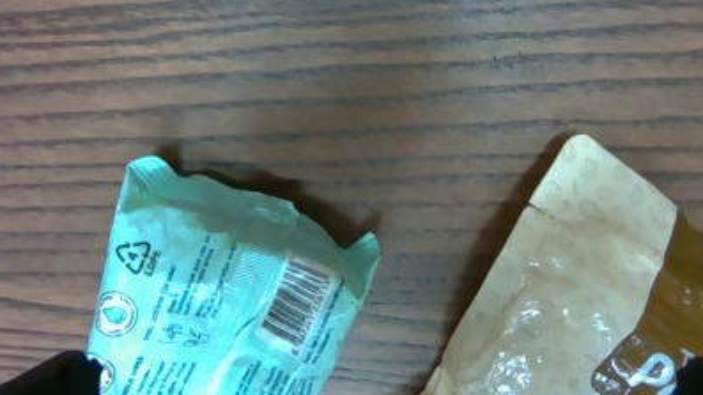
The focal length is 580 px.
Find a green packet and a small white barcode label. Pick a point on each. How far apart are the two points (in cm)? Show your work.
Green packet: pixel (234, 286), depth ≈ 16.6 cm
Small white barcode label: pixel (309, 280), depth ≈ 16.8 cm
Offset across the image ≈ 2.1 cm
Depth offset = 16.8 − 16.6 = 0.2 cm
Straight-line distance = √(offset across the image² + depth offset²) = √(2.1² + 0.2²) = 2.1 cm
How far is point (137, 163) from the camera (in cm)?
16.5
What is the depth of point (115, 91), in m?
0.176
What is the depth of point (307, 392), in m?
0.177
